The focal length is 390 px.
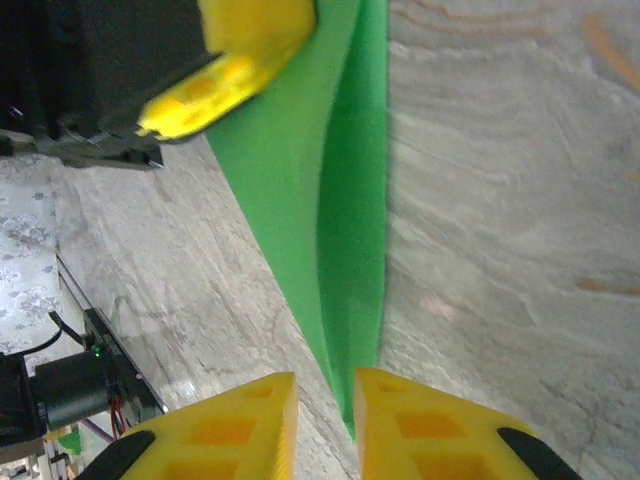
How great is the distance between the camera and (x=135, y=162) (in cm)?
15.1

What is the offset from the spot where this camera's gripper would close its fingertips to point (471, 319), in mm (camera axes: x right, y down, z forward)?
(37, -16, 5)

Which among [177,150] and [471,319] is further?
[177,150]

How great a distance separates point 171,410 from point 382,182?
26.8 cm

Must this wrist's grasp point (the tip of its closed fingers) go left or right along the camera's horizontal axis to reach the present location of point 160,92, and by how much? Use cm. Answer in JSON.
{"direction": "left", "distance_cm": 4.3}

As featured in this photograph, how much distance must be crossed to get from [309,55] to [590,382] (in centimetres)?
11.2

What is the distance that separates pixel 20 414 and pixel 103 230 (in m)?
0.17

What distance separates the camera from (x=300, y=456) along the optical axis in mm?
167

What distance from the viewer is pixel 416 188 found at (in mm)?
104

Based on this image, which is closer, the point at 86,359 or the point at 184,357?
the point at 184,357

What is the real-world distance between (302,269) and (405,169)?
5.7cm

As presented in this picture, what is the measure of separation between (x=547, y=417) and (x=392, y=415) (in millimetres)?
44

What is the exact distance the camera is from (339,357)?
5.33 inches

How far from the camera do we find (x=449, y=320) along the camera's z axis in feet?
0.34

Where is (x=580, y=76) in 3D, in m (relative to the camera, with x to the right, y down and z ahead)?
(0.049, -0.031, 0.073)

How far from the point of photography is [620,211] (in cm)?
7.2

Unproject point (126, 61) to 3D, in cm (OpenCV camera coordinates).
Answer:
(-4.9, -4.5, 9.8)

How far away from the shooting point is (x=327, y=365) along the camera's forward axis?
5.57 inches

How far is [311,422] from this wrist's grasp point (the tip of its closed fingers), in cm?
7.4

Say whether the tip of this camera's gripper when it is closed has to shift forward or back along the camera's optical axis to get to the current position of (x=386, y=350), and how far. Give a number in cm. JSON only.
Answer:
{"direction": "forward", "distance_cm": 2.8}

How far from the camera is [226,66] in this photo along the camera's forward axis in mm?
107

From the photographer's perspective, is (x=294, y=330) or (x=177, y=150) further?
(x=177, y=150)

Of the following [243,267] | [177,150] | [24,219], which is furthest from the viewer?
[24,219]

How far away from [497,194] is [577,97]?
24mm

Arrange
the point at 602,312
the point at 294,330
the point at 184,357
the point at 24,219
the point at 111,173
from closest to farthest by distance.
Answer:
the point at 602,312 → the point at 294,330 → the point at 184,357 → the point at 111,173 → the point at 24,219

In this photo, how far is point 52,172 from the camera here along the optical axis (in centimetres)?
52.1

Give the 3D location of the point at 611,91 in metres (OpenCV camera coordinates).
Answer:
(0.053, -0.027, 0.070)
